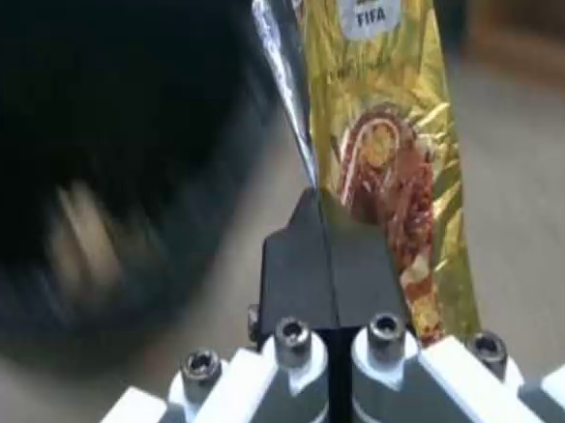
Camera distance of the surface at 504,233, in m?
0.709 meters
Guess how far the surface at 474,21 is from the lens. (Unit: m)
1.255 meters
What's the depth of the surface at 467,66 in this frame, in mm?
1288 millimeters
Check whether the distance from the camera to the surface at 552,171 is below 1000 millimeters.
yep
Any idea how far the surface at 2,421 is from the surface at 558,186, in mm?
834 millimeters
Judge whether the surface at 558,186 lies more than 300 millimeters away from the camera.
yep
